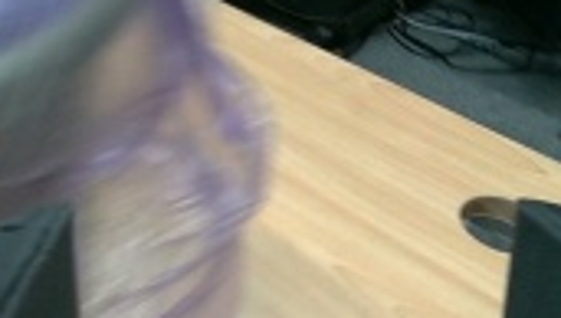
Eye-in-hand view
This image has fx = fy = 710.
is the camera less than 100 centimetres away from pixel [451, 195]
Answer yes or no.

Yes

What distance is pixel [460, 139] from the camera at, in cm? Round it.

49 centimetres or so.

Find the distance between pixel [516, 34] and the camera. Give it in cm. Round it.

It's roughly 201 centimetres from the lens.

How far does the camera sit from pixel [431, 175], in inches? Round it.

The camera is 18 inches from pixel [431, 175].

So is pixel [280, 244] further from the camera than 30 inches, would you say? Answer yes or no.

No

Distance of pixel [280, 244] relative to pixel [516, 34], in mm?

About 1794 millimetres.

